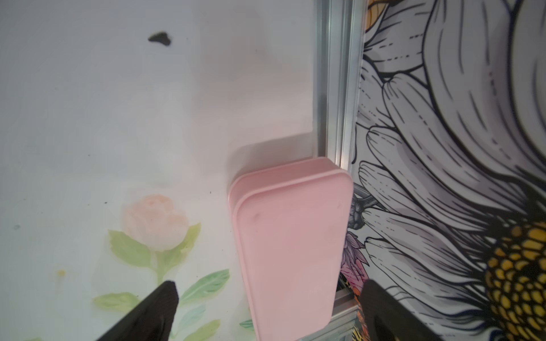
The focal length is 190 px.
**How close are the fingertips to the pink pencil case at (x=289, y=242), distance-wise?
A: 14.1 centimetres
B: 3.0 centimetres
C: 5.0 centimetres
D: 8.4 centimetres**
C

